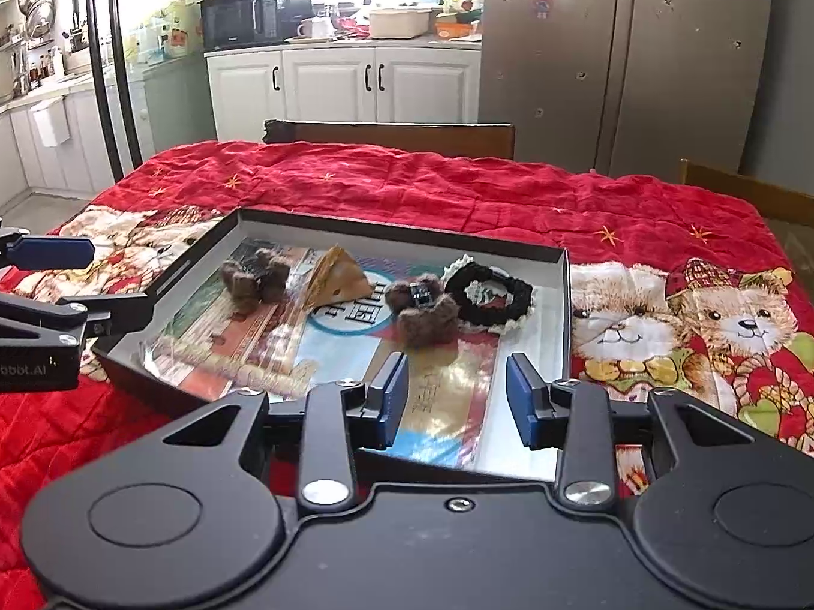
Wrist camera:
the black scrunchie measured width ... 6.4 cm
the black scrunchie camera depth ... 33.6 cm
